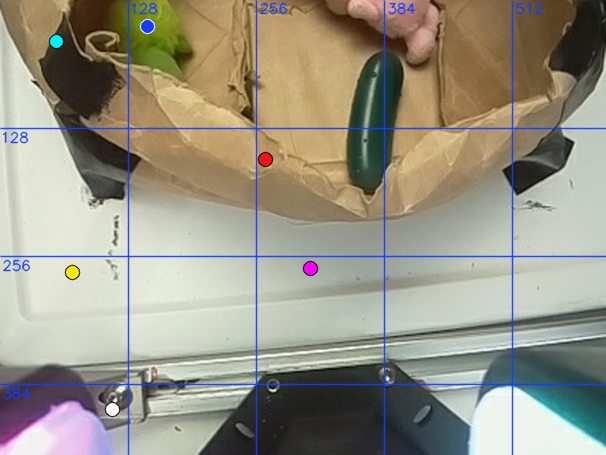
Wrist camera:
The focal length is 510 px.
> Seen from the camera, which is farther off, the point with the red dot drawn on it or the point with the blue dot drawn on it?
the point with the blue dot drawn on it
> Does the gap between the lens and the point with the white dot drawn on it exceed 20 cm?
yep
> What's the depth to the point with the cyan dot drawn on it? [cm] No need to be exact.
17 cm
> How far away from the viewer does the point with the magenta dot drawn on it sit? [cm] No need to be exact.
28 cm
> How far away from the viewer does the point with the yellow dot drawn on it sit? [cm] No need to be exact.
28 cm
